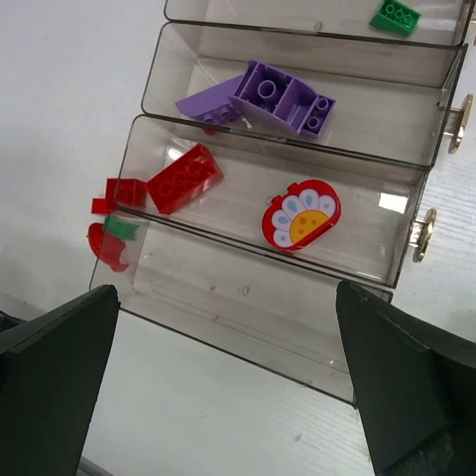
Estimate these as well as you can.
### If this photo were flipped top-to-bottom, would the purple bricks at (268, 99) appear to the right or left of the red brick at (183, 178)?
right

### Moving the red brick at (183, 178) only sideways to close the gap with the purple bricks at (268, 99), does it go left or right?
right

